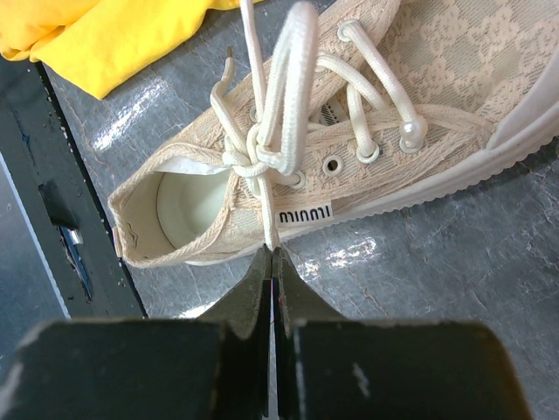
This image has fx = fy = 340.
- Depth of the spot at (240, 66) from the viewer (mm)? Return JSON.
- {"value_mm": 218}
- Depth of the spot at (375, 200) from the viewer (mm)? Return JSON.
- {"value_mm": 148}
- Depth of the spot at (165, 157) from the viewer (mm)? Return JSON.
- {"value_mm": 157}
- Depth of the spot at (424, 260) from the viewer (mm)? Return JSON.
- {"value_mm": 185}
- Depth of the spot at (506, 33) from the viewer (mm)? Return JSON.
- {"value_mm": 116}
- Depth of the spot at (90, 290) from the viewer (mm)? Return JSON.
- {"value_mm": 342}
